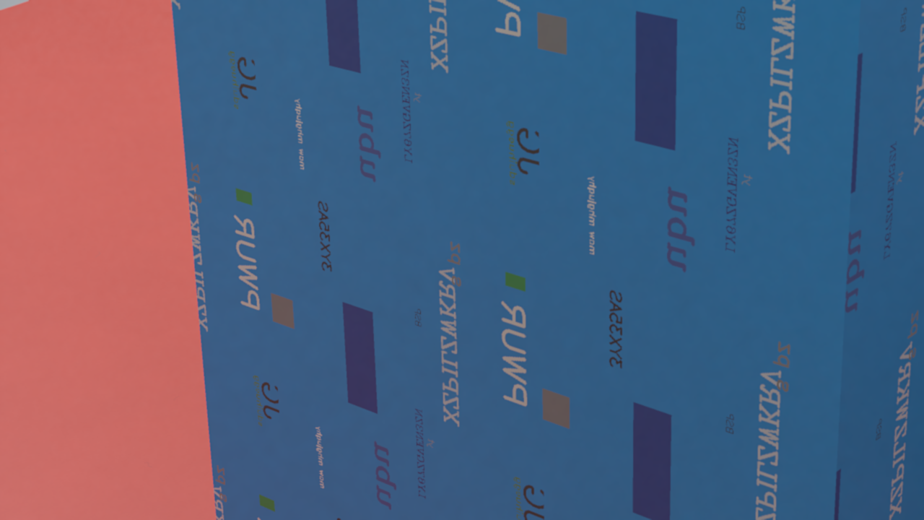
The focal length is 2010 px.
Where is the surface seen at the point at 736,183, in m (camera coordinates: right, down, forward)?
(0.047, -0.013, 0.340)

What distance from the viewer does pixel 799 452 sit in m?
0.350

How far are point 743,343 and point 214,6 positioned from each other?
13.7 cm

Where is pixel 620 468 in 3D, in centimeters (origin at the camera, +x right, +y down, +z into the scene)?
(3.0, 3.9, 37.9)

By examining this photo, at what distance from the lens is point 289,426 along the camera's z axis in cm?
44.2

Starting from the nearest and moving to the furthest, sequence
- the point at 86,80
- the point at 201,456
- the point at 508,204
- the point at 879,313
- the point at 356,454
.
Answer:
the point at 879,313
the point at 508,204
the point at 356,454
the point at 201,456
the point at 86,80

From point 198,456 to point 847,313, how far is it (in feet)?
0.884

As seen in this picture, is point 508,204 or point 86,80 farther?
point 86,80

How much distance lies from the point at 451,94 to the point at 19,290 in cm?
33.1

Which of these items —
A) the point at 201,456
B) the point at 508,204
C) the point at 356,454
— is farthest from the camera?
the point at 201,456

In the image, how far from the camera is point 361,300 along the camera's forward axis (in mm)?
413

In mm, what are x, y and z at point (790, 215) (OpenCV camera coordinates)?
(55, -7, 335)

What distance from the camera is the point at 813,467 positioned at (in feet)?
1.144

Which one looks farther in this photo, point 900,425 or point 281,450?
point 281,450

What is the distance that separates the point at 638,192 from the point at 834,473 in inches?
2.34

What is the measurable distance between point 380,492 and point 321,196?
6.6 cm

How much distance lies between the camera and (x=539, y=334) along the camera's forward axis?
38.2 centimetres

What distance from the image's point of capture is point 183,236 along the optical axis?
712mm

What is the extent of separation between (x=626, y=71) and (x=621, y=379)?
0.060 metres

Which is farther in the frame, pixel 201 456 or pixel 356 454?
pixel 201 456

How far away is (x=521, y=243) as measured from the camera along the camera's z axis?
1.240 feet

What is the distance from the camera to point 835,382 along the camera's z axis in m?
0.340

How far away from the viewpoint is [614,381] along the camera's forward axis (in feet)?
1.225
